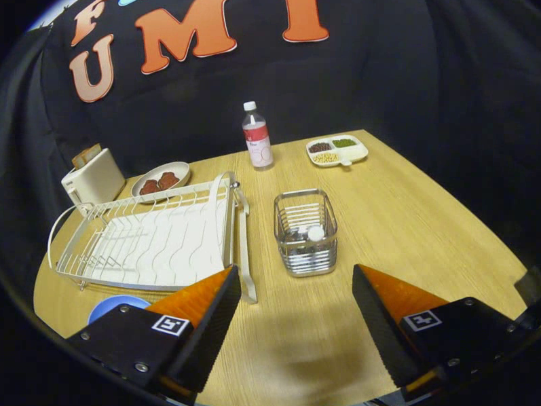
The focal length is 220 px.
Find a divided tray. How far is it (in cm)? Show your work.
Location: (337, 150)
Edge pixels: (307, 154), (367, 148)
Size in pixels = √((367 - 307)² + (154 - 148)²) = 60 px
Physical size ≈ 14.8 cm
Distance from the camera = focal length × physical size / size in pixels = 220 × 14.8 / 60 = 54.3 cm
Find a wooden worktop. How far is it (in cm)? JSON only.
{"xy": [429, 233], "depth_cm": 28.3}
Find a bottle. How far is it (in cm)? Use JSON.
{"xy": [257, 136], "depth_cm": 48.9}
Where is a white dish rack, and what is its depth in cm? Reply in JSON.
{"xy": [151, 240], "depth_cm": 34.4}
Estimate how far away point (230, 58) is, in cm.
56.0
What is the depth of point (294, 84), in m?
0.63
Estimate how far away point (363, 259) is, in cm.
26.4
